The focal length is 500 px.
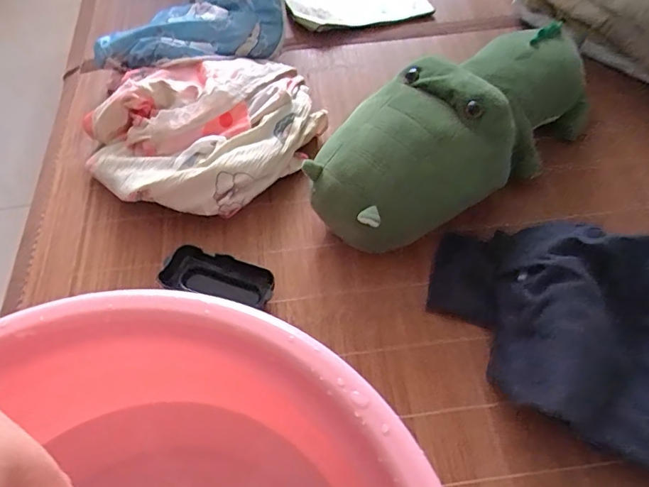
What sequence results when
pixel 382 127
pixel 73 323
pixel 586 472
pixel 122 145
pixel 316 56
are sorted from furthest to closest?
pixel 316 56, pixel 122 145, pixel 382 127, pixel 586 472, pixel 73 323

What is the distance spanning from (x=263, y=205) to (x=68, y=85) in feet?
1.266

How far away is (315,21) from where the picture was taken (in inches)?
29.36

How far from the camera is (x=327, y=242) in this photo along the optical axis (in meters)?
0.523

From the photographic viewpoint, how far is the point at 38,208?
0.584m

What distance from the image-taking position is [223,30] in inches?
25.96

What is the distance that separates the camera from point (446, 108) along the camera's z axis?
488 millimetres

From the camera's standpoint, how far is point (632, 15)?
0.613 meters

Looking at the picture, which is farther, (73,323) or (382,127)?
(382,127)

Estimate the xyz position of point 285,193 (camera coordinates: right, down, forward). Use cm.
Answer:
(-4.3, -5.6, 55.9)

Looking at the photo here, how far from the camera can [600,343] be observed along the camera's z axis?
0.397 meters

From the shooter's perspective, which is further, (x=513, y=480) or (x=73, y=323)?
(x=513, y=480)

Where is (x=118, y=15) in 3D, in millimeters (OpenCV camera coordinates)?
(-336, -373, 822)

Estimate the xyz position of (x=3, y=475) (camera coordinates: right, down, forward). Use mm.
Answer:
(-124, 90, 194)

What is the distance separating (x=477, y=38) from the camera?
745 millimetres

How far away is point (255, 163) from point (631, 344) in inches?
14.81

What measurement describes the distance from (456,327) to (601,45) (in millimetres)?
455

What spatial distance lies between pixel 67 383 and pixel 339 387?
0.199 meters

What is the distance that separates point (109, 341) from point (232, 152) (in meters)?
0.267

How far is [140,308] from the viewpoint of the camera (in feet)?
1.045

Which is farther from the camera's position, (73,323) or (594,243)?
(594,243)

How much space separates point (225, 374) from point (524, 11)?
68.4 cm

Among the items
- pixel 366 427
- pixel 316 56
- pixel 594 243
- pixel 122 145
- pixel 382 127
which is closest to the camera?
pixel 366 427
